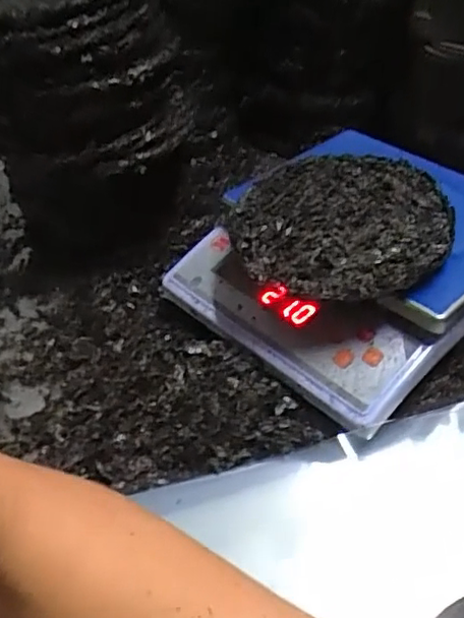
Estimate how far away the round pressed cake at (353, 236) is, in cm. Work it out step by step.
Endpoints: (224, 226), (454, 226)
True size ≈ 21.1 cm
Size in pixels = 454 - 224 = 230 px
Focal length ≈ 620 px
Distance from the camera = focal length · true size / size in pixels = 620 · 21.1 / 230 = 56.9 cm
